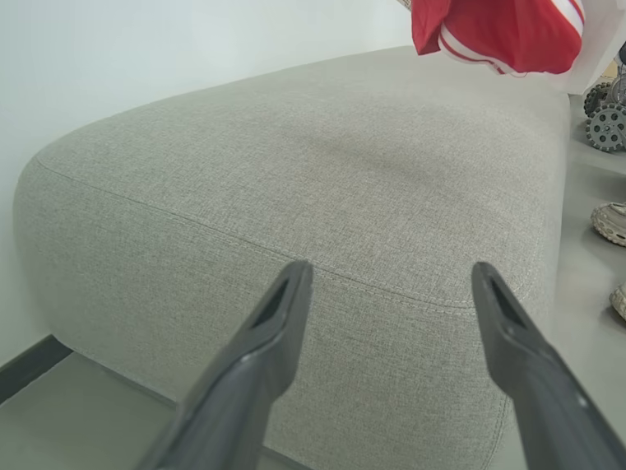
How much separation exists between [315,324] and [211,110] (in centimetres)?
31.1

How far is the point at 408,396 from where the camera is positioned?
0.933 feet

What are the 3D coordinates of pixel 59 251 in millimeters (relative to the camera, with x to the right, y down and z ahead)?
(-241, 17, 426)

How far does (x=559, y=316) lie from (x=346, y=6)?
813 millimetres

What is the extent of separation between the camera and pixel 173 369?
42.0 centimetres

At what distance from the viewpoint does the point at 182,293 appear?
36.4 centimetres

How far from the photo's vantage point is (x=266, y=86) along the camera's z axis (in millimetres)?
601

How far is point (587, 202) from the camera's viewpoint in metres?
1.097

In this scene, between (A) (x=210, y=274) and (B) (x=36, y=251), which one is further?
(B) (x=36, y=251)

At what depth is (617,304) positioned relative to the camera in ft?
2.239

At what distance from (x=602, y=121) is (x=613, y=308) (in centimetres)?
114.9

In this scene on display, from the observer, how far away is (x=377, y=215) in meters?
0.333

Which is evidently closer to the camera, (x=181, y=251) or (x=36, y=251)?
(x=181, y=251)

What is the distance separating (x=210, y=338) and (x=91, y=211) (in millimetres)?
160

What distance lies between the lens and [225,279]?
1.107 ft

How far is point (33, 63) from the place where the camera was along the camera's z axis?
487 mm

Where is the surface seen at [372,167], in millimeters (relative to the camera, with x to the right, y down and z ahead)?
(59, -66, 387)

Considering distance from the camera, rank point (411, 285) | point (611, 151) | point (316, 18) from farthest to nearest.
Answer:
point (611, 151) > point (316, 18) > point (411, 285)

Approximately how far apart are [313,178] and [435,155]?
0.140 m

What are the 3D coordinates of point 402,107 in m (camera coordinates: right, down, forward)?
(0.120, -0.170, 0.527)

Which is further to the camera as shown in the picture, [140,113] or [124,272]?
[140,113]

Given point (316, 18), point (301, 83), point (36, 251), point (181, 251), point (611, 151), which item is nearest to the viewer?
point (181, 251)

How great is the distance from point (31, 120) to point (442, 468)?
566 mm
